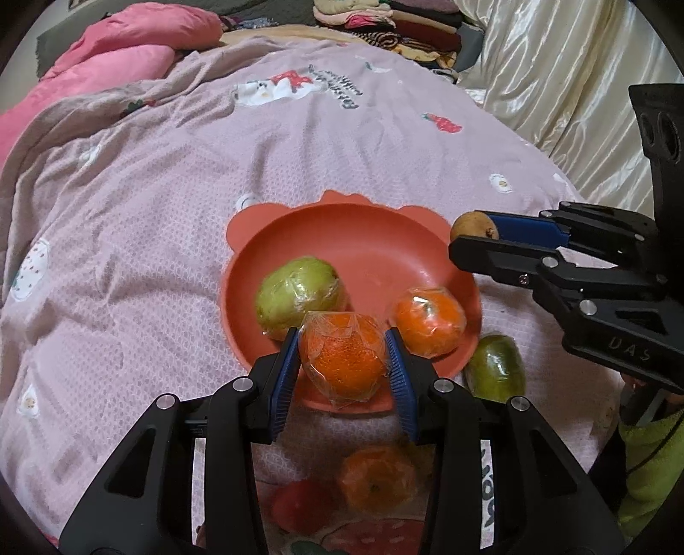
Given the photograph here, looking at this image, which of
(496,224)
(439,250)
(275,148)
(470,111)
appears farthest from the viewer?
(470,111)

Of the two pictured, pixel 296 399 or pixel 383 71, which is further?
pixel 383 71

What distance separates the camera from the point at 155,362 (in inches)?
4.56

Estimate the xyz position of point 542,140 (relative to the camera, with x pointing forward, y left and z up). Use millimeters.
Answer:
(995, -1102, 731)

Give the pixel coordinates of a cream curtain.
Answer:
[568, 77]

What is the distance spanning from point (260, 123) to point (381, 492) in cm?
32.0

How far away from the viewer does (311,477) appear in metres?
0.10

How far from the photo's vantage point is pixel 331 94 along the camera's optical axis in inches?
12.68

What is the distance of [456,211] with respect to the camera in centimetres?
21.6

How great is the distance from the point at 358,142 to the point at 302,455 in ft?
0.88

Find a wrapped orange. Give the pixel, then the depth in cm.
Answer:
(429, 320), 13.4 cm

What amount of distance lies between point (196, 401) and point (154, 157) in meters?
0.22

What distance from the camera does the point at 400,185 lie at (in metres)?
0.22

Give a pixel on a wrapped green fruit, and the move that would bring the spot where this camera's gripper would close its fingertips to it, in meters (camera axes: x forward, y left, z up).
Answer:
(299,294), offset (-0.005, 0.020, 0.025)

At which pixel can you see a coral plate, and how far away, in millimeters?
[376, 238], 182 millimeters

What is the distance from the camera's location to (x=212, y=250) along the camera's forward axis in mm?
156

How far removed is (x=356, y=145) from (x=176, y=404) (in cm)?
25.7

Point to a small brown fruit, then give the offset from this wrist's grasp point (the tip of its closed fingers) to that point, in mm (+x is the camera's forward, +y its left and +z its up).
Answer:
(470, 226), offset (-16, -62, 58)

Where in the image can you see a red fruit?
(299, 503)

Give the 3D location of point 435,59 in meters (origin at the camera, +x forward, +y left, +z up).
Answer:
(1.159, -0.582, 1.330)

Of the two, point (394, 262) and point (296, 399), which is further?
point (394, 262)

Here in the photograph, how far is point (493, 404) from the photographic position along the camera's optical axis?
0.07m

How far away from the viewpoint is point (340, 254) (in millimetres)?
173
